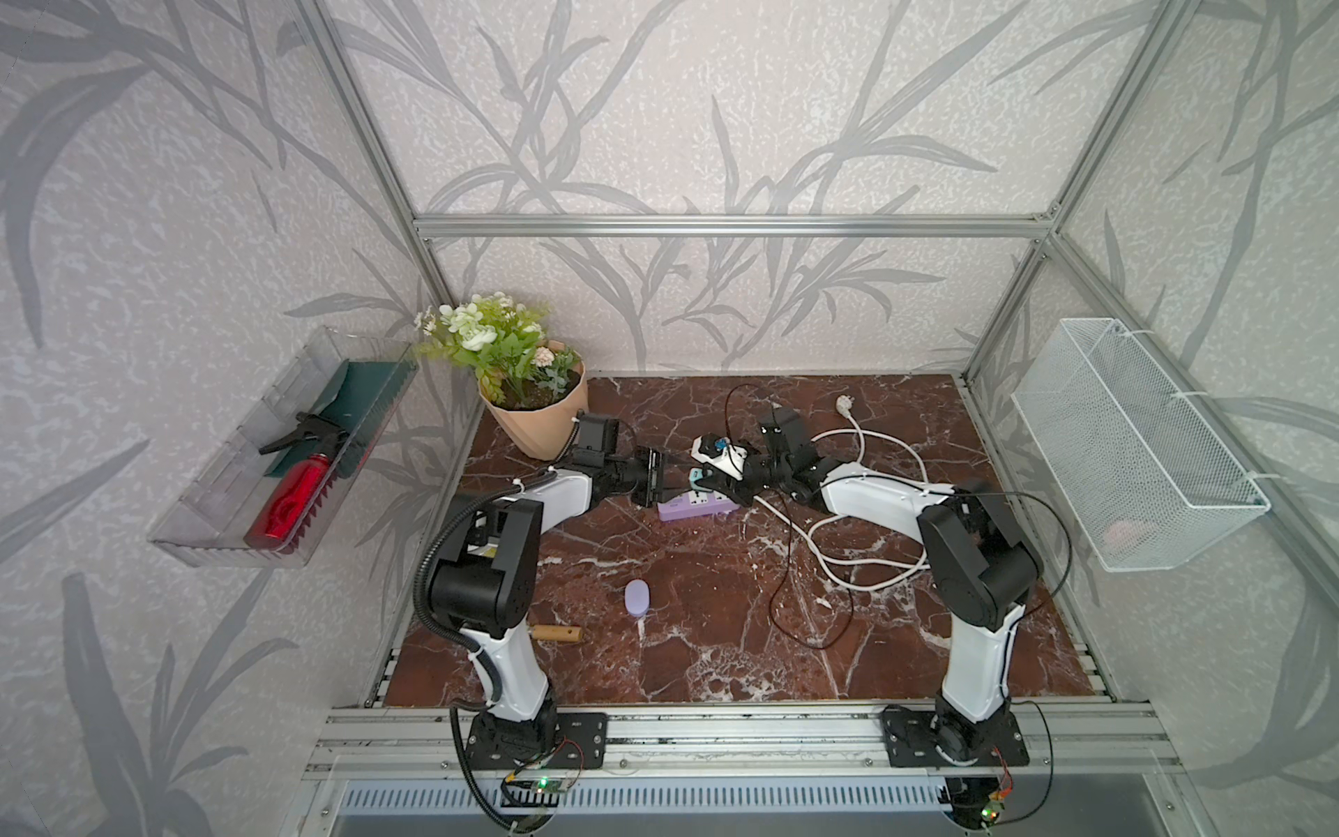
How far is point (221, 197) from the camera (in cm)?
60.4
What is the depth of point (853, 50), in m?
0.773
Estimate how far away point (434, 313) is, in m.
0.884
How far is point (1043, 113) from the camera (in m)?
0.835
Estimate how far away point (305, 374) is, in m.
0.725
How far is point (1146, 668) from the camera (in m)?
0.780
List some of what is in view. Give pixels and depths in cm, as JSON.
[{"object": "black usb charging cable", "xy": [839, 643], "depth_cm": 84.3}, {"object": "aluminium base rail", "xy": [1088, 741], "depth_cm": 76.3}, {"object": "white wire mesh basket", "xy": [1157, 494], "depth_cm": 62.2}, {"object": "artificial white flower plant", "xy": [501, 338], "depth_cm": 88.7}, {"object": "red spray bottle", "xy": [296, 490], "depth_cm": 61.2}, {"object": "green garden fork wooden handle", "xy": [554, 632], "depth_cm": 83.2}]
